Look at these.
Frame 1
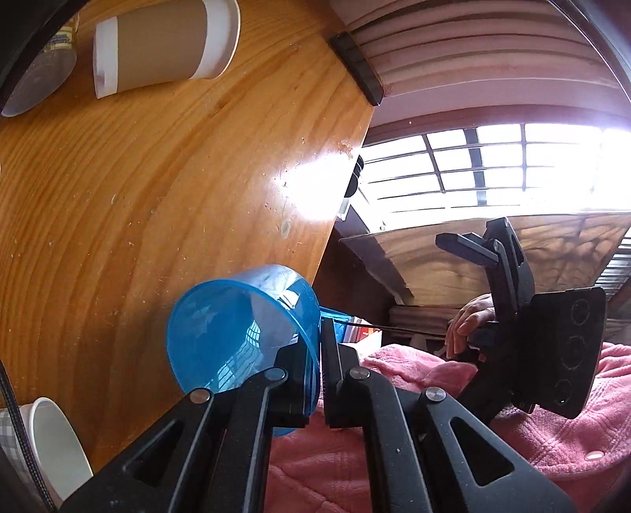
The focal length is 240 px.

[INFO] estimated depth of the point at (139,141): 110 millimetres.
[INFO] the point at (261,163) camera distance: 189 millimetres.
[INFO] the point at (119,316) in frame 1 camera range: 109 millimetres.
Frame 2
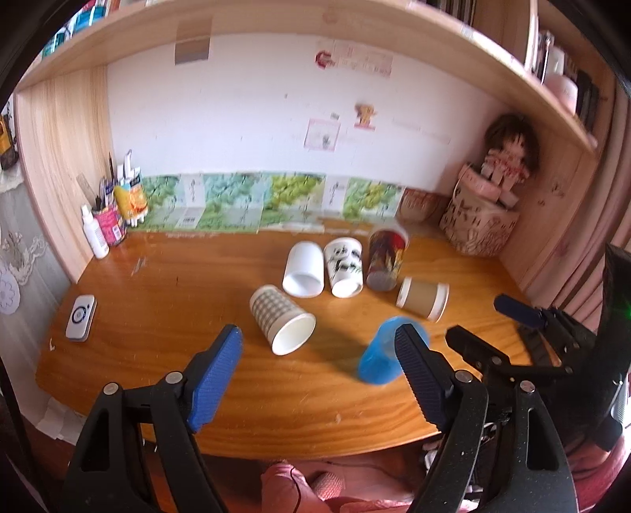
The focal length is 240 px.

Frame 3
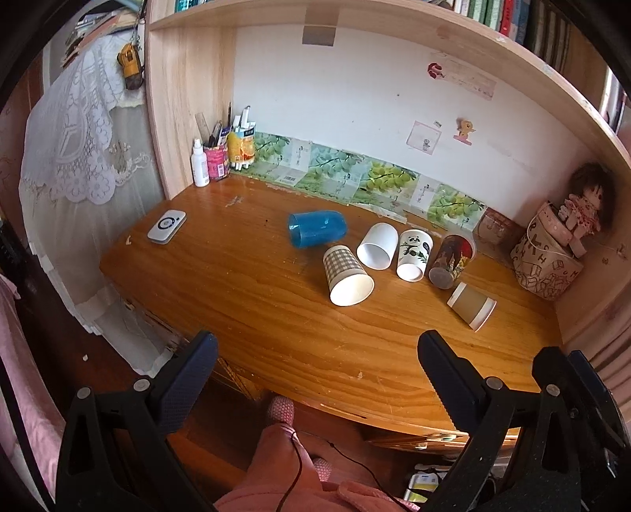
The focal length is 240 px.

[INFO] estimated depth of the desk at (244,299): 374 millimetres.
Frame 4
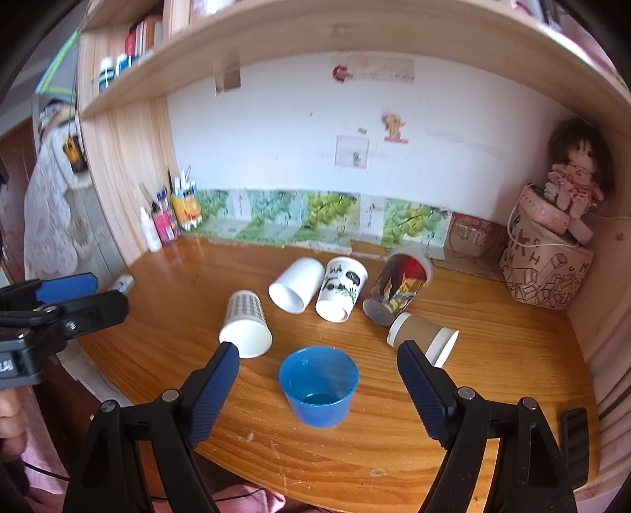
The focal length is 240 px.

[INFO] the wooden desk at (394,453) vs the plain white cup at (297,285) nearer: The wooden desk.
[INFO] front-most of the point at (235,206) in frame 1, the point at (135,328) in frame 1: The point at (135,328) in frame 1.
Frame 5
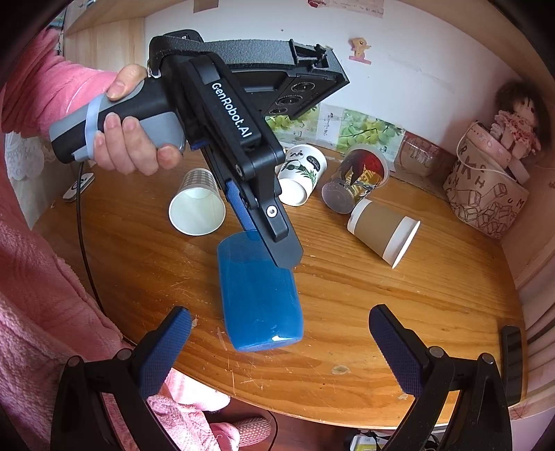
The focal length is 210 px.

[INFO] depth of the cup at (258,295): 160 millimetres.
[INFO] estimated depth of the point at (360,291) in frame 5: 233 millimetres.
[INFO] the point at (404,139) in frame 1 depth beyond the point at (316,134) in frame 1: 488 millimetres.
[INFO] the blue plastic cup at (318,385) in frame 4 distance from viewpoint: 268 millimetres.
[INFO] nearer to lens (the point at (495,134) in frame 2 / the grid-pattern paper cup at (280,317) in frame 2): The grid-pattern paper cup at (280,317) in frame 2.
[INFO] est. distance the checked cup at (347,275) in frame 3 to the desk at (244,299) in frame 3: 166 millimetres.
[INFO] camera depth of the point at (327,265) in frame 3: 395 millimetres.
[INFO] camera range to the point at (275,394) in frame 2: 284 millimetres.
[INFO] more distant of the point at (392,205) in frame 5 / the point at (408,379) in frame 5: The point at (392,205) in frame 5.
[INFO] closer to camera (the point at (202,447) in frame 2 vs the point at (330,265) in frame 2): The point at (202,447) in frame 2.
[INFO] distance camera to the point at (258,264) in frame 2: 455 millimetres.
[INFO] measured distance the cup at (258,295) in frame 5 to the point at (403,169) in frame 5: 488 millimetres.
